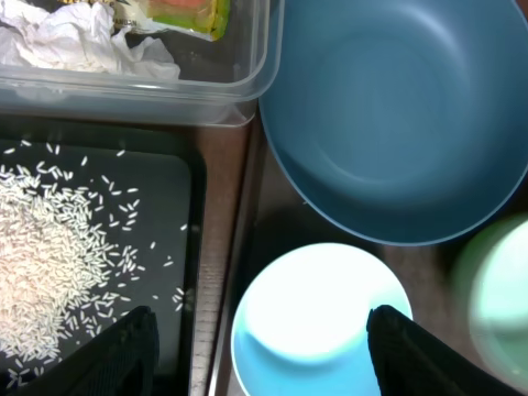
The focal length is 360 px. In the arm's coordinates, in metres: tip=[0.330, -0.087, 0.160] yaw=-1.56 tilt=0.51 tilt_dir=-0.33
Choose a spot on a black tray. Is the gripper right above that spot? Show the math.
Black tray: pixel (160, 166)
Going straight down, the gripper lands at: (217, 249)
Offset right in the picture ≈ -0.040 m
Offset up in the picture ≈ 0.059 m
Picture right, in the arm's axes = (cos(yaw), sin(yaw)) = (cos(-1.56), sin(-1.56)) = (0.011, -1.000)
Picture up, in the arm's axes = (-sin(yaw), cos(yaw)) = (1.000, 0.011)
Move = offset right × picture right + offset up × picture up = -0.040 × (0.011, -1.000) + 0.059 × (1.000, 0.011) = (0.059, 0.041) m
Target = tip + move = (0.330, -0.087) + (0.059, 0.041) = (0.389, -0.046) m
Distance to move = √(0.059² + 0.041²) = 0.072 m
Lined up (within 0.02 m)? 0.072 ≥ 0.02, so no
